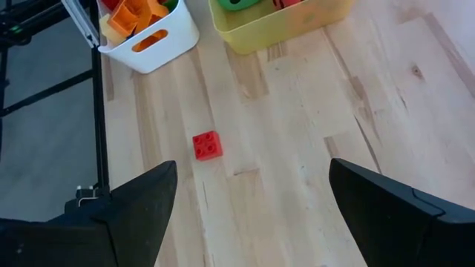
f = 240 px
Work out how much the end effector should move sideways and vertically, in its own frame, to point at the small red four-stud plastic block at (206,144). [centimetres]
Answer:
Move 5.0 centimetres left and 7.2 centimetres down.
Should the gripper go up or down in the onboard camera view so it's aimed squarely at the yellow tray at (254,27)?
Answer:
Direction: up.
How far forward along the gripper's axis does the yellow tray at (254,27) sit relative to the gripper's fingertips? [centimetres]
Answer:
Around 24.5 centimetres forward.
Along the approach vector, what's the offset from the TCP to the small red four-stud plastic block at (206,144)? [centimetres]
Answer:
Roughly 20.0 centimetres ahead of the tips.
